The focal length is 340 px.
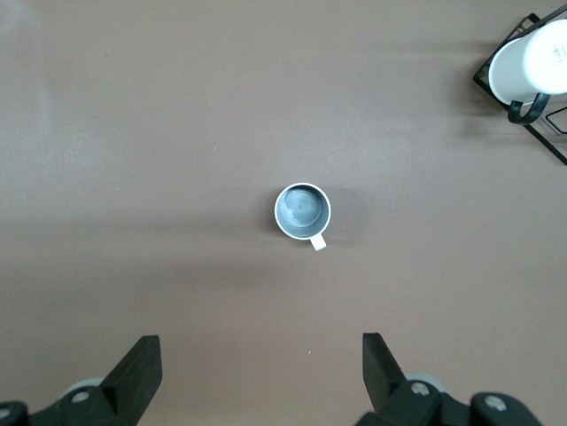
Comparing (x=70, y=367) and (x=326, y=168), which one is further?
(x=70, y=367)

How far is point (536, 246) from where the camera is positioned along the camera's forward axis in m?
0.589

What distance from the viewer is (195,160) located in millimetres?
589

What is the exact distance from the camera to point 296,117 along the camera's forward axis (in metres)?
0.579

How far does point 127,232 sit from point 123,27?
34.9cm

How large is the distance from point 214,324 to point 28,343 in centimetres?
34.6

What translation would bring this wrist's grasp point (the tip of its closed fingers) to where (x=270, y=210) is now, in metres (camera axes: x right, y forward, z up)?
(-0.015, 0.431, 0.066)

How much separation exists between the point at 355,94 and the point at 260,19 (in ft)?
0.660

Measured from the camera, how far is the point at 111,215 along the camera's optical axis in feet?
1.971

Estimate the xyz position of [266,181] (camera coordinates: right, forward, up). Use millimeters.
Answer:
(-34, 590, 56)

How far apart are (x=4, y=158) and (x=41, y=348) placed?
0.347 m

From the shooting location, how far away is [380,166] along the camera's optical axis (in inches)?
22.97

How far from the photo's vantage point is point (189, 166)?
0.590m

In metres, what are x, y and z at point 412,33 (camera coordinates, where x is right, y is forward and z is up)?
(0.209, 0.562, 0.299)

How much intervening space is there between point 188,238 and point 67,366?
0.334m

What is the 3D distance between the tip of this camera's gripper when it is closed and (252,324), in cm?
47.3

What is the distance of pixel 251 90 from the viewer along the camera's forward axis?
22.70 inches

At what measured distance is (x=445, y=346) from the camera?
0.610m

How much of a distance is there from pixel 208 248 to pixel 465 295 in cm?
46.0

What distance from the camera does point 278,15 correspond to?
56.4 centimetres

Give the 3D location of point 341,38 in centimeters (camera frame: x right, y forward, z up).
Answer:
(9.2, 56.5, 29.1)

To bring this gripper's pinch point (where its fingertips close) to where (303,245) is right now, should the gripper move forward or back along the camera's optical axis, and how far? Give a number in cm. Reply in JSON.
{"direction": "forward", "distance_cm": 43.5}

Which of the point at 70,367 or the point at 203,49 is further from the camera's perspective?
the point at 70,367

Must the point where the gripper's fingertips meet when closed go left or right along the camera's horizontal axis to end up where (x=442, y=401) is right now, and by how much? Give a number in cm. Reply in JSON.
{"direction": "right", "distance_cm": 5.7}
